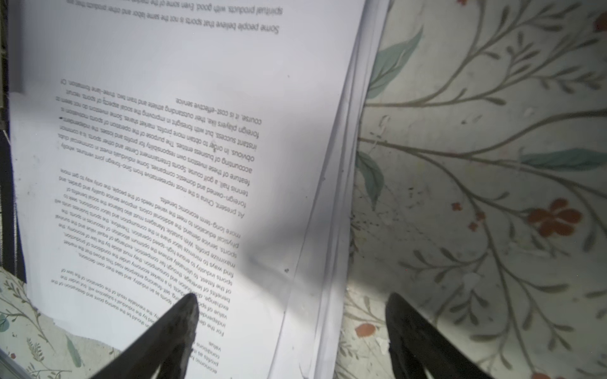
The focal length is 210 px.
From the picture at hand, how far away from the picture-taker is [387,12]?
3.51 inches

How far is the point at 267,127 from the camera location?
0.106 metres

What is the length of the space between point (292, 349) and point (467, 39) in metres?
0.165

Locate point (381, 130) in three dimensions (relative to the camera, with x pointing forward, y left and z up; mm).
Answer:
(97, -40, 23)

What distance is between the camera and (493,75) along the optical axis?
84 mm

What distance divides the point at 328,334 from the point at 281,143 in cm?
10.1

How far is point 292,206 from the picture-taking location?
111mm

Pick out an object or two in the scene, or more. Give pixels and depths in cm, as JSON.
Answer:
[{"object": "table", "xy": [430, 171], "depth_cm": 9.4}]

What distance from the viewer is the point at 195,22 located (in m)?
0.108

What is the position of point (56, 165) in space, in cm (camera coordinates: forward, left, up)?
(14.9, 16.5, 1.3)

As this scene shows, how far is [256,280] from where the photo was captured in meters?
0.122

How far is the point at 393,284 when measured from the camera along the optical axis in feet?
0.347

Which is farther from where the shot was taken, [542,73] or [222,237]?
[222,237]

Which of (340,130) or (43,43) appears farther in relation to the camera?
(43,43)

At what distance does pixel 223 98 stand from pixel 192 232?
7.5 cm

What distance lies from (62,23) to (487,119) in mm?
235

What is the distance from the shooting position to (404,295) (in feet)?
0.347

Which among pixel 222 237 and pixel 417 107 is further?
pixel 222 237
